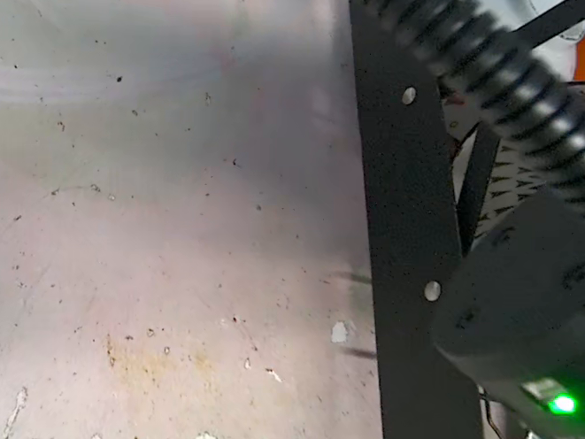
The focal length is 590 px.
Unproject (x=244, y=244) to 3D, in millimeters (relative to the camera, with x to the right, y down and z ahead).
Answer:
(-27, 13, 326)

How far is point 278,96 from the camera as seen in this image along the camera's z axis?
0.373 m

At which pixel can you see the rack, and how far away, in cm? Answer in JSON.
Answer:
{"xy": [406, 180], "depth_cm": 33.0}

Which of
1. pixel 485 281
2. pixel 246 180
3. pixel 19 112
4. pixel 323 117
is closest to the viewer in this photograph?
pixel 485 281

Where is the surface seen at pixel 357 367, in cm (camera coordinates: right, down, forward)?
(2.9, 7.3, 34.6)

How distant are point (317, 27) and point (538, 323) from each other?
1.008 feet

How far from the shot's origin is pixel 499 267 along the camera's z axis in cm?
16.7

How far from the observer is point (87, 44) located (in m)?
0.302

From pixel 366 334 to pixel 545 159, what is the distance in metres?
0.271

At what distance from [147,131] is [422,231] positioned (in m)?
0.139

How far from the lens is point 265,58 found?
37.7 cm

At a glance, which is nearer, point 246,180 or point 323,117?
point 246,180

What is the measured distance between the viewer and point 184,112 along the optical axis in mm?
328

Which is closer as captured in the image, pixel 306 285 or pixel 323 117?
pixel 306 285

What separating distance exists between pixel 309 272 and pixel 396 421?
0.081m

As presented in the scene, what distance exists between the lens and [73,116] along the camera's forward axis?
0.285 m

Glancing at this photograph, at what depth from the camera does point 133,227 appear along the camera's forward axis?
288mm

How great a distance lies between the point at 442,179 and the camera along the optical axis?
12.24 inches
